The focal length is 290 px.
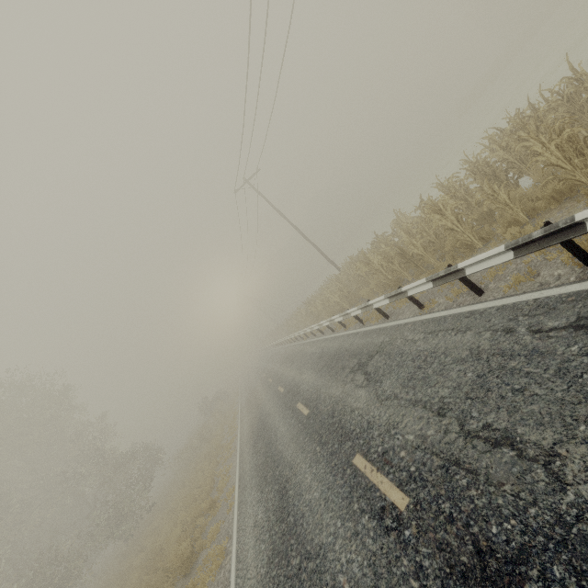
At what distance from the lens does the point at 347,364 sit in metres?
9.52

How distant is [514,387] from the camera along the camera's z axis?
3623 mm

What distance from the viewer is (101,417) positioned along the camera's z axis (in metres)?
30.6

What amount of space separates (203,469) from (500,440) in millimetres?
20535

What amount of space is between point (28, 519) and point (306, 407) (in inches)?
1026

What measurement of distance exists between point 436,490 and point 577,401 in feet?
5.85

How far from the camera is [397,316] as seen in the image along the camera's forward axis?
30.8 ft

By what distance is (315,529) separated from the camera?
194 inches

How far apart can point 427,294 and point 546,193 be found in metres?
3.55

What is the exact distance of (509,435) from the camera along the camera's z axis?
3211 mm

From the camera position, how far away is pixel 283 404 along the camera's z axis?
42.4ft

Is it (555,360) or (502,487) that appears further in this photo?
(555,360)

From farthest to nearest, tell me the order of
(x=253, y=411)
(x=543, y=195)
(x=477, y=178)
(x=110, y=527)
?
(x=110, y=527)
(x=253, y=411)
(x=477, y=178)
(x=543, y=195)

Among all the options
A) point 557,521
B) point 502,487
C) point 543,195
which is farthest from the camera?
point 543,195

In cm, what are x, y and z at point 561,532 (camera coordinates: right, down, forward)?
(209, 186, 230)

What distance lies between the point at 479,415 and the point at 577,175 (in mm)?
5065

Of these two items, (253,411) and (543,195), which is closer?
(543,195)

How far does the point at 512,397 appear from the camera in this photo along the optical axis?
354 centimetres

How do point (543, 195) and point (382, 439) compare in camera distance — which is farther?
point (543, 195)

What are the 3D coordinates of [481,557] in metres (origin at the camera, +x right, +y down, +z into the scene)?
(1.68, 2.35, 2.62)

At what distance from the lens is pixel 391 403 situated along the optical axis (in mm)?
5637

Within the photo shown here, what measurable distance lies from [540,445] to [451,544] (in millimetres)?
1318
